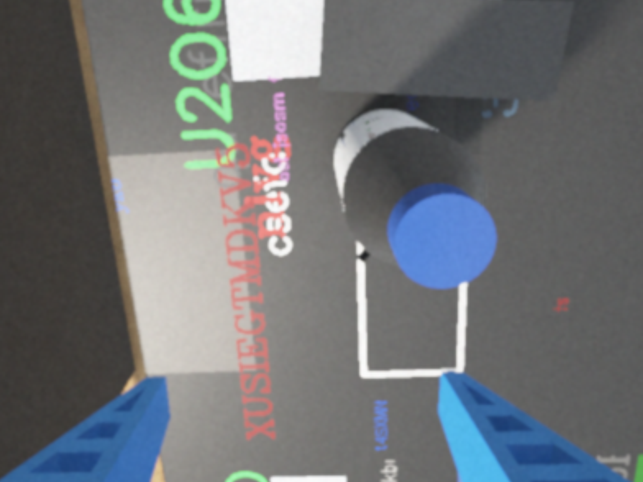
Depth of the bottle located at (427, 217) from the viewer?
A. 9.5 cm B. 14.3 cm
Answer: B. 14.3 cm
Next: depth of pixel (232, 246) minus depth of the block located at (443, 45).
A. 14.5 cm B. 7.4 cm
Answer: B. 7.4 cm
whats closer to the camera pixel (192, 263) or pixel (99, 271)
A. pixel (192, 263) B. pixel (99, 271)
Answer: A. pixel (192, 263)
